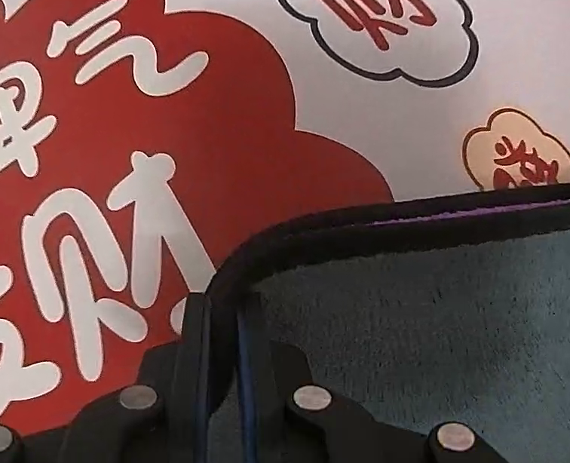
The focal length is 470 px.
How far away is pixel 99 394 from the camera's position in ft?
0.481

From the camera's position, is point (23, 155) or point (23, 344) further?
point (23, 155)

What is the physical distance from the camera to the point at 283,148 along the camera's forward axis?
6.72 inches

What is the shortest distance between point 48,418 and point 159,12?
0.608 ft

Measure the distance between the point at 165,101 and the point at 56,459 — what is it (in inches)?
5.82

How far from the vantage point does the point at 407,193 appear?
0.162 m

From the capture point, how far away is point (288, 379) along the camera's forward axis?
9.3 cm

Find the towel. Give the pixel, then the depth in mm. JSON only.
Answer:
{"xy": [533, 351], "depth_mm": 131}

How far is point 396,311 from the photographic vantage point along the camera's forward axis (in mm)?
137

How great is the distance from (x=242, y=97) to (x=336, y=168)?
4.8 cm

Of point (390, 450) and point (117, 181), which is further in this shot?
point (117, 181)

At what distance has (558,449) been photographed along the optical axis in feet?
0.392

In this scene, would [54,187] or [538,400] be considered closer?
[538,400]

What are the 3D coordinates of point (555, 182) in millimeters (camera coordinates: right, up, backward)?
(107, 16, -159)

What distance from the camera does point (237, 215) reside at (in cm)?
16.4

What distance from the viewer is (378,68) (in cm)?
17.9

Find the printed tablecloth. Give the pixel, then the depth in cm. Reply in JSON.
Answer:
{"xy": [65, 133], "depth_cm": 18.0}

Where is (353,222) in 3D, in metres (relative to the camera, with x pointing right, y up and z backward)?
(0.022, 0.003, -0.147)
